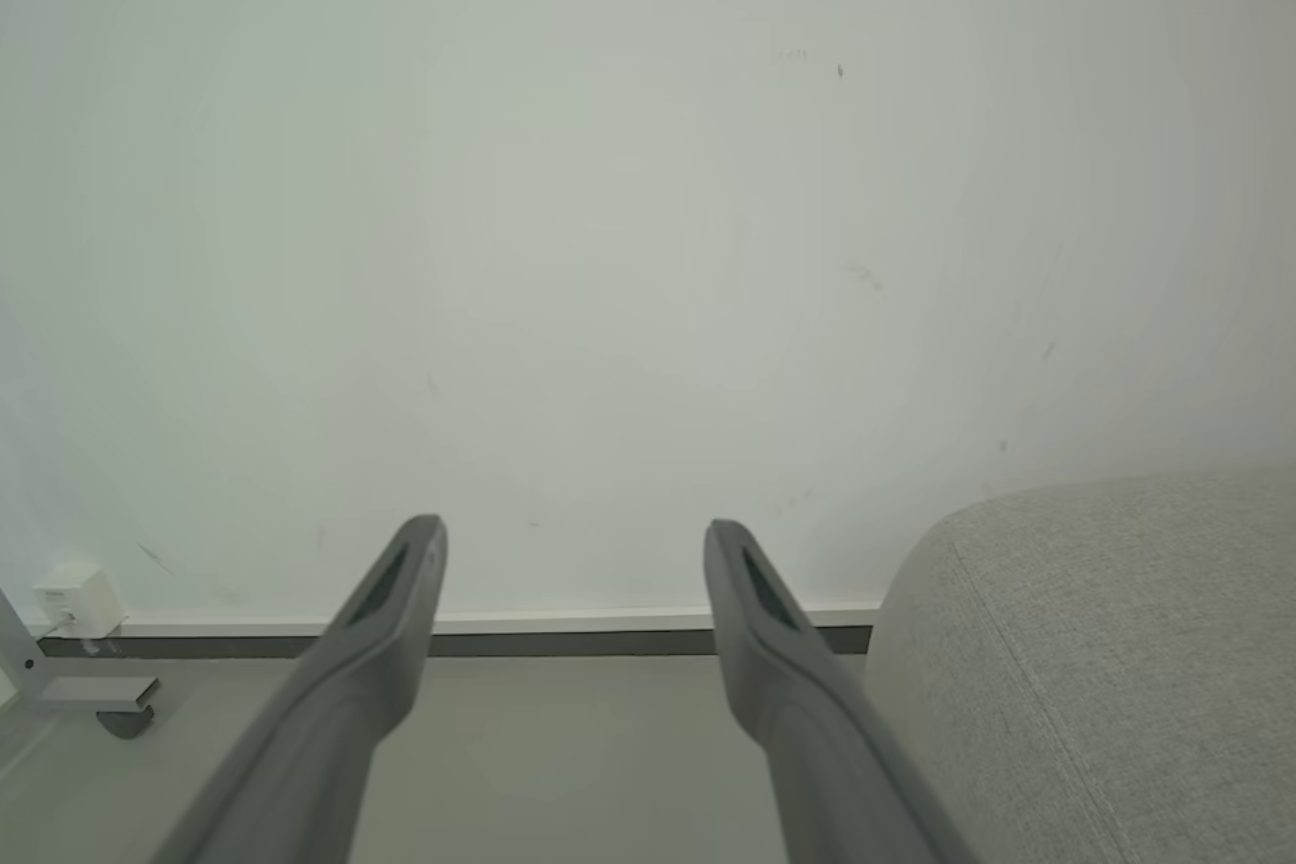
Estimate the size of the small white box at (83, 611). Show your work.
Real size ~ 11.3 cm
Endpoints: (58, 566), (97, 637)
Size in pixels = sqrt((97 - 58)**2 + (637 - 566)**2) = 81 px
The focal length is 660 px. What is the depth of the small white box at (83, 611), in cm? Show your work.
Depth = focal length * real size / size in pixels = 660 * 11.3 / 81 = 92.1 cm
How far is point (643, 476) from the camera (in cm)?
70.8
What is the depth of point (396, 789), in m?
0.716
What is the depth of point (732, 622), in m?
0.089
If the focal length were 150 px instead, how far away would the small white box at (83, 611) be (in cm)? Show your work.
Depth = focal length * real size / size in pixels = 150 * 11.3 / 81 = 20.9 cm
